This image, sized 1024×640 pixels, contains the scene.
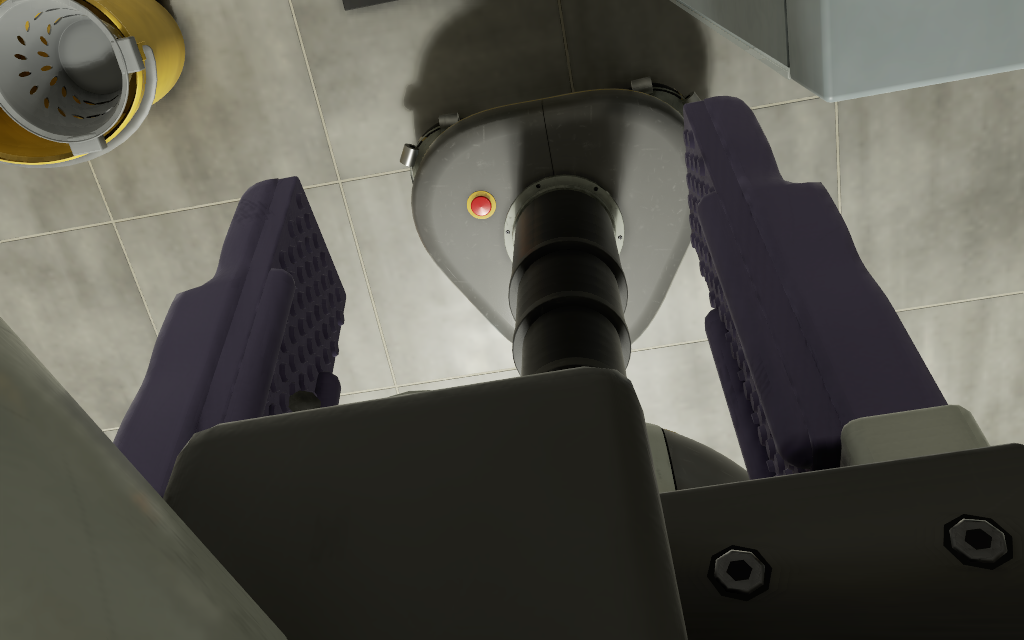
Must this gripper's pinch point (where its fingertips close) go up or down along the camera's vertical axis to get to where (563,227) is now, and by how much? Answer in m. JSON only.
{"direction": "up", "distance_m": 0.108}

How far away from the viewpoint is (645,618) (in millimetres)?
43

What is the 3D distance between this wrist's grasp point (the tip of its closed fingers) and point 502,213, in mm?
1277

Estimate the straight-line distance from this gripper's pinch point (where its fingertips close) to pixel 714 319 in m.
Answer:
0.04

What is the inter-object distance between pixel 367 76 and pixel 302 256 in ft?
5.02

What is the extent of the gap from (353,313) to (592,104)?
710mm

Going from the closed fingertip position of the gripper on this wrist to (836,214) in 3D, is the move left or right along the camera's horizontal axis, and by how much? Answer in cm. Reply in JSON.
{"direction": "right", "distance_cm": 4.4}

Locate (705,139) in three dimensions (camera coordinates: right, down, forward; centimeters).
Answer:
(3.0, -2.8, 13.4)

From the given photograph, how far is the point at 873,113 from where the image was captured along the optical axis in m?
1.59

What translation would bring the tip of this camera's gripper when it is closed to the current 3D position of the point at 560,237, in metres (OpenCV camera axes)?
(0.067, -0.091, 1.018)

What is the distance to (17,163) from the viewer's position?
1.41 metres

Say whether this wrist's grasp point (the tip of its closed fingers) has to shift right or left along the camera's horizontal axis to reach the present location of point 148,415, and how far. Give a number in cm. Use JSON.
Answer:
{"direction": "left", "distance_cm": 4.4}

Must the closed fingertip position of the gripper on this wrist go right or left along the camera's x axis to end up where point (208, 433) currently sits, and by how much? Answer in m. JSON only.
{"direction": "left", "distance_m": 0.019}

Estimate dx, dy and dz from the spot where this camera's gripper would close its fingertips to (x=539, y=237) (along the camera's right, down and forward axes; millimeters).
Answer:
(40, -94, 1053)

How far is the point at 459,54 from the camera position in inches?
61.91

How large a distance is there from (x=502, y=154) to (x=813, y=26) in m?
0.81

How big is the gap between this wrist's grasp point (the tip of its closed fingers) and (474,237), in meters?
1.29

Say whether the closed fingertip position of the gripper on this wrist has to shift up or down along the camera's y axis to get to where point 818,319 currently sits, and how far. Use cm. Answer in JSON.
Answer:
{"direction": "down", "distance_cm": 2.0}

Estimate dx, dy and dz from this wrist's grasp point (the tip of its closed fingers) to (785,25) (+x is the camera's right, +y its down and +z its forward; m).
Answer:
(0.216, -0.211, 0.528)

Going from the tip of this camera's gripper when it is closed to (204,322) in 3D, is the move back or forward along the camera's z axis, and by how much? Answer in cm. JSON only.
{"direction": "back", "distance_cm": 3.5}
